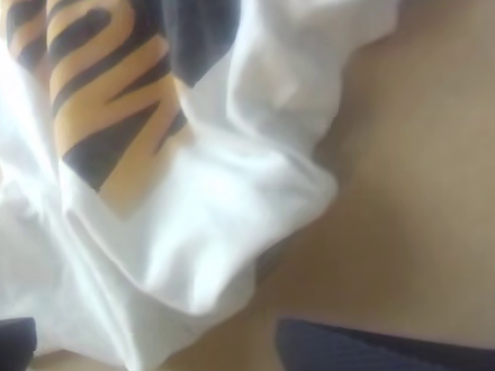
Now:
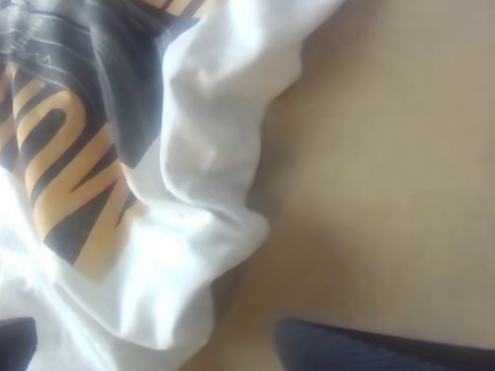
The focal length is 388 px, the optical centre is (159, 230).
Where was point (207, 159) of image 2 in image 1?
[284, 93]
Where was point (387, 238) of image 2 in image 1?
[456, 230]
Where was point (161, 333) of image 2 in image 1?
[198, 294]
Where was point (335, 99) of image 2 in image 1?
[427, 65]
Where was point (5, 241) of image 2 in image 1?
[11, 152]
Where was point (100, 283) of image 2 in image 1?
[127, 220]
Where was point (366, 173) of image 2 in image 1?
[447, 153]
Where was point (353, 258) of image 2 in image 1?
[418, 243]
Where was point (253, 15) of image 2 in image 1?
out of view
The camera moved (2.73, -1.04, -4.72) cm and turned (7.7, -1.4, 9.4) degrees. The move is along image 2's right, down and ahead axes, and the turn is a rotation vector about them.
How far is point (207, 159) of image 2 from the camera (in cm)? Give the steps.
In image 1: (284, 93)
Lens distortion: too large to triangulate
Depth by eye ≈ 23.2 cm
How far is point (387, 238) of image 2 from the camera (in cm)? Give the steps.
In image 1: (456, 230)
Lens distortion: too large to triangulate
Depth by eye ≈ 21.7 cm
